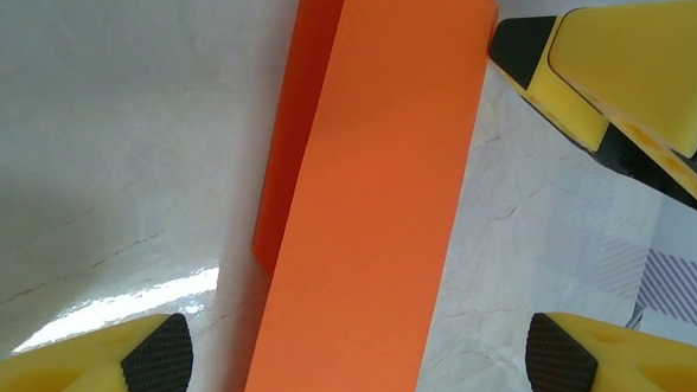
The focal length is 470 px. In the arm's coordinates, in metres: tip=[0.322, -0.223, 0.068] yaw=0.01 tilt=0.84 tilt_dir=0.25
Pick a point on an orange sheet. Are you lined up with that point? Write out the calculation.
Orange sheet: pixel (338, 355)
Spot straight below the gripper: (224, 262)
Error right in the image ≈ 0.033 m
Error up in the image ≈ -0.043 m
Image right, in the arm's axes = (cos(yaw), sin(yaw)) = (cos(0.01), sin(0.01)) = (1.000, 0.010)
Image up, in the arm's axes = (-sin(yaw), cos(yaw)) = (-0.010, 1.000)
Move = error right × image right + error up × image up = 0.033 × (1.000, 0.010) + (-0.043) × (-0.010, 1.000) = (0.033, -0.043) m
New position = tip + move = (0.322, -0.223) + (0.033, -0.043) = (0.355, -0.266) m
Distance to move = √(0.033² + (-0.043)²) = 0.054 m
Lined up (within 0.02 m)? 0.054 ≥ 0.02, so no
